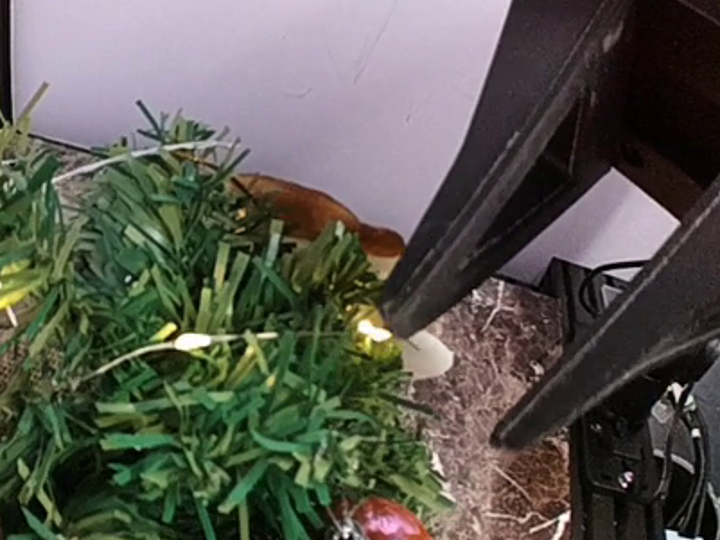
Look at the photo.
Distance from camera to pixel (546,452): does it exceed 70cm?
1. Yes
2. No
2
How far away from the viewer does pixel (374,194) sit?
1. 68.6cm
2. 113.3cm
1
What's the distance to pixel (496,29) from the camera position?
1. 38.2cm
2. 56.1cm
2
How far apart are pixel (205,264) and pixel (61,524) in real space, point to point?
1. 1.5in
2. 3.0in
2
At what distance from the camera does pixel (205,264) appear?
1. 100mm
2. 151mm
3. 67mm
2
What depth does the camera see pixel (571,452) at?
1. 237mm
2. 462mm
2
